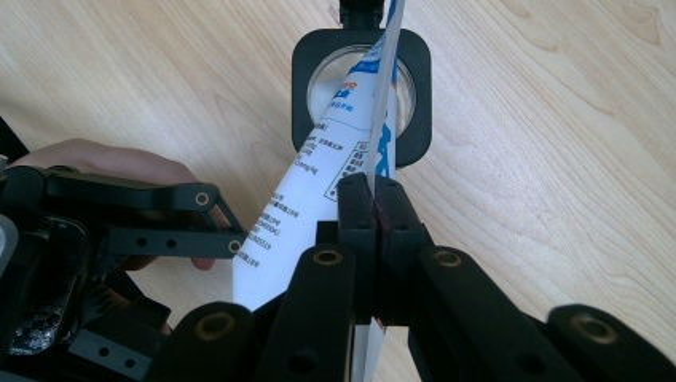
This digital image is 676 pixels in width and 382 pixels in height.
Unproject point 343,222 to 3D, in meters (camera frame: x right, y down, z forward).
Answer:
(0.002, 0.007, 0.083)

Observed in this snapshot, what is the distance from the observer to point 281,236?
132 mm

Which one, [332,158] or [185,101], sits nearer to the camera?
[332,158]

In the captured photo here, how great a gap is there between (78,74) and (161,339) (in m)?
0.232

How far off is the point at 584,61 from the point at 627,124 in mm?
58

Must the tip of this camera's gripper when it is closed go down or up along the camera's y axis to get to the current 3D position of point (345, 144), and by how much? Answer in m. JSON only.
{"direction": "up", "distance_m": 0.027}

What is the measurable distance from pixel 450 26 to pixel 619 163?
0.164 metres

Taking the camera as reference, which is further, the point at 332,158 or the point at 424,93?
the point at 424,93

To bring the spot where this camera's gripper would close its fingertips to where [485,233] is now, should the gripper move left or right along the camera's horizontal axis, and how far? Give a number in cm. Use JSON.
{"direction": "right", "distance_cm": 10.3}

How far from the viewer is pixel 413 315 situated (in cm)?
8.0

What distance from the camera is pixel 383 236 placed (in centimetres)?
8.2

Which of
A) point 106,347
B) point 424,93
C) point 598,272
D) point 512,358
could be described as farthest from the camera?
point 598,272

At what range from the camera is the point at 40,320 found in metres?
0.119

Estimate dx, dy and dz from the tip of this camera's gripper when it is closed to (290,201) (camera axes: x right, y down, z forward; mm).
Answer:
(-27, -5, 23)

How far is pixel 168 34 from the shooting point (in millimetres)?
264

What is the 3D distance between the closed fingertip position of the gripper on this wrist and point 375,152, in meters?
0.023

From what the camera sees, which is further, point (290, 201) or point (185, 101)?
point (185, 101)

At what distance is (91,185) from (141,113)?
6.49 inches

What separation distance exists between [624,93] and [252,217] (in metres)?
0.296

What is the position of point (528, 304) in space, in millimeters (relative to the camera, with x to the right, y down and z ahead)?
(145, 85, 259)

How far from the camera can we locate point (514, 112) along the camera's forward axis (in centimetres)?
26.0

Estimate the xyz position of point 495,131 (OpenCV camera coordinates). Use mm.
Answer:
(120, -46, 260)

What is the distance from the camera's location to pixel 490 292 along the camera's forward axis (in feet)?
0.210

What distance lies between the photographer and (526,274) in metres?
0.259

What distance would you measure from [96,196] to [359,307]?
10.3cm

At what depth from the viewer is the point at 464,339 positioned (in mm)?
55

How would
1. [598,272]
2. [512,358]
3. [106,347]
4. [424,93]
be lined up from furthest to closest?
[598,272]
[424,93]
[106,347]
[512,358]
